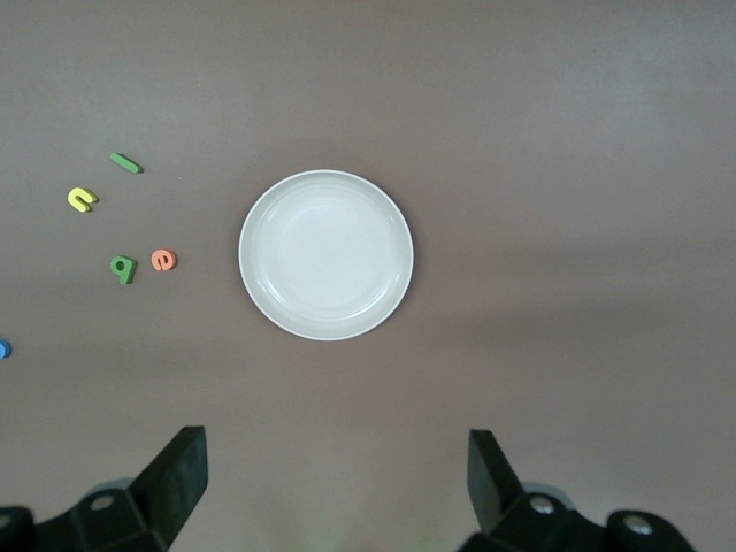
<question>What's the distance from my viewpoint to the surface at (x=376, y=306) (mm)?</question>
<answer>Maybe 533 mm.</answer>
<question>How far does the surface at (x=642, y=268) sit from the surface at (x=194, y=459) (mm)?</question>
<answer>Roughly 556 mm in a straight line.</answer>
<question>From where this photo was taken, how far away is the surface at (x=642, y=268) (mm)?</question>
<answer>Somewhere near 536 mm.</answer>
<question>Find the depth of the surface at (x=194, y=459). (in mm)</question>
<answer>It's about 140 mm away.</answer>
